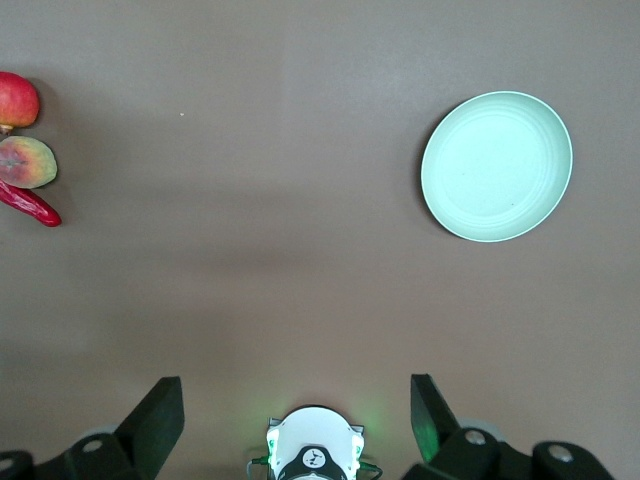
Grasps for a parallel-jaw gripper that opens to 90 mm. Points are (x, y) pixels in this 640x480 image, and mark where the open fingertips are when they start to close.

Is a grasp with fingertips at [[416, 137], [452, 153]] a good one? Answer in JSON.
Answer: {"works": true}

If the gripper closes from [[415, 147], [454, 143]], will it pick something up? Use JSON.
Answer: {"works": false, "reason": "off_balance"}

